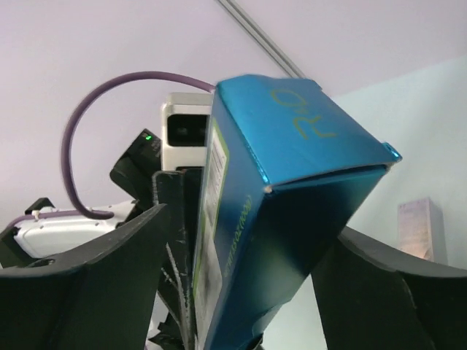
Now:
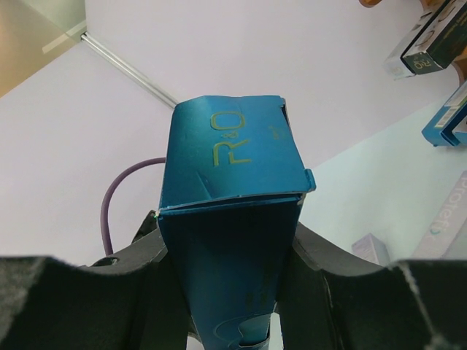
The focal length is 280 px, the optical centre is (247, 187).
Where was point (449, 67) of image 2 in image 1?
out of view
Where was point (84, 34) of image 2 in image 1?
out of view
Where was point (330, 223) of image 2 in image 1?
hidden
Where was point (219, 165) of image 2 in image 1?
moved
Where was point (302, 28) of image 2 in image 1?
out of view
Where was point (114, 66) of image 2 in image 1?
out of view
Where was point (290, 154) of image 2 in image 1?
moved
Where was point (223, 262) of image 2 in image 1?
moved
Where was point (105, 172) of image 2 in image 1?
[122, 66]
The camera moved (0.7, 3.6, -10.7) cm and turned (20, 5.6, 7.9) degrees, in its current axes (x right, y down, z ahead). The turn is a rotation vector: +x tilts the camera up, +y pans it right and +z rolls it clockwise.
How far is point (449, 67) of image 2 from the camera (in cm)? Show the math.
In image 1: out of view, so can't triangulate
Depth by eye ≈ 54.3 cm
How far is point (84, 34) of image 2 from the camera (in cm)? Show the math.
In image 1: out of view, so can't triangulate
Depth by eye ≈ 99.8 cm
